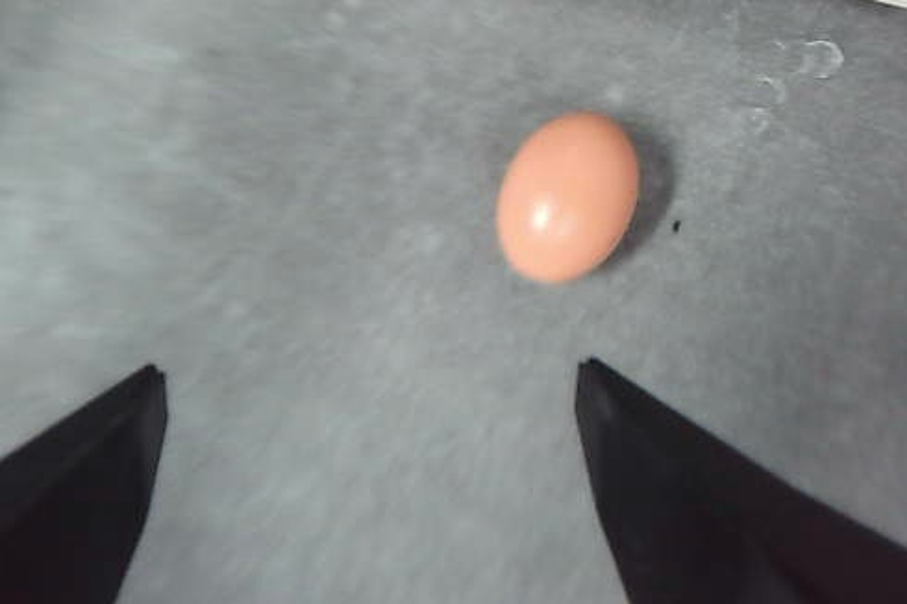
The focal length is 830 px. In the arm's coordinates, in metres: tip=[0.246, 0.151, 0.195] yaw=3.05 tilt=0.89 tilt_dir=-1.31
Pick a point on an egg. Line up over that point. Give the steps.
Egg: at (571, 199)
Going straight down, the gripper lands at: (578, 498)
Error right in the image ≈ 0.012 m
Error up in the image ≈ 0.084 m
Image right, in the arm's axes = (cos(yaw), sin(yaw)) = (cos(3.05), sin(3.05)) = (-0.996, 0.091)
Image up, in the arm's axes = (-sin(yaw), cos(yaw)) = (-0.091, -0.996)
Move = error right * image right + error up * image up = 0.012 * (-0.996, 0.091) + 0.084 * (-0.091, -0.996) = (-0.020, -0.083) m
New position = tip + move = (0.246, 0.151) + (-0.020, -0.083) = (0.226, 0.068) m
Length of the move = sqrt((-0.020)^2 + (-0.083)^2) = 0.085 m
Lined up before the move (within 0.02 m)? 0.085 >= 0.02, so no
